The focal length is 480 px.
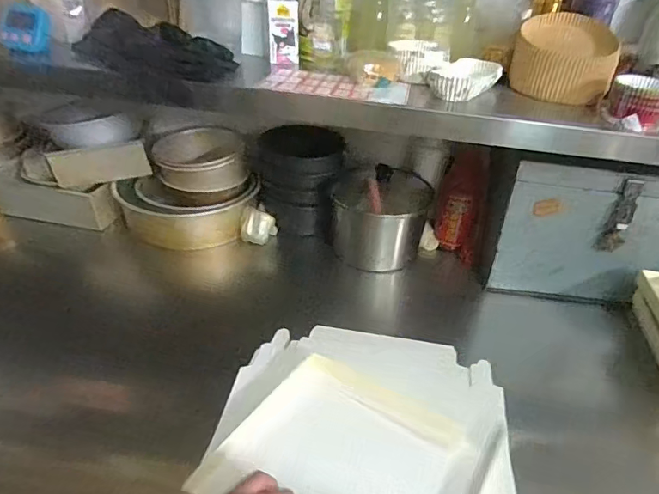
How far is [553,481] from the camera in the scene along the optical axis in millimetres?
896

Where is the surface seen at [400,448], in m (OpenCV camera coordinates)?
(0.085, 0.232, 0.536)

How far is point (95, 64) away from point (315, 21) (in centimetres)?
33.7

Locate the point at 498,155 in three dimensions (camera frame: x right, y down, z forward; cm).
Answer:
(31.1, -16.4, 84.5)

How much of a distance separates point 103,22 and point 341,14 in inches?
13.54

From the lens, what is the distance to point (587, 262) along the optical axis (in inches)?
29.18

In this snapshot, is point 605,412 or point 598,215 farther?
point 605,412

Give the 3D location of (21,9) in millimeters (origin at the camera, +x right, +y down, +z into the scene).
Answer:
(-408, -318, 717)

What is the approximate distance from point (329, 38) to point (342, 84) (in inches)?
4.56

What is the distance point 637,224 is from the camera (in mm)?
696

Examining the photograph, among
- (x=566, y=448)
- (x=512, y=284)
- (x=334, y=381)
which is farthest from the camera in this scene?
(x=566, y=448)

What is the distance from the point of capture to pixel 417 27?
0.761m

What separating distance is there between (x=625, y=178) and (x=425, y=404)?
0.449 meters

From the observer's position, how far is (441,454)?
525 mm

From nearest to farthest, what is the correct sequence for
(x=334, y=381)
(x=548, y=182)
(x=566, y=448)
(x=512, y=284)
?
1. (x=334, y=381)
2. (x=548, y=182)
3. (x=512, y=284)
4. (x=566, y=448)

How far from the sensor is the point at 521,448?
3.123 ft

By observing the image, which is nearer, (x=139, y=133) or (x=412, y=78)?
(x=412, y=78)

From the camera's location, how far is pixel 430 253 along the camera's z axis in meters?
0.929

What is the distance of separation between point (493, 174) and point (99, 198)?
712mm

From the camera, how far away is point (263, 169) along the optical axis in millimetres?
973

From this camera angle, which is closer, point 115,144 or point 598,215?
point 598,215

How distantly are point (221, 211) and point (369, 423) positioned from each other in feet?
1.569

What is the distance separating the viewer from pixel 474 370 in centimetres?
63.9
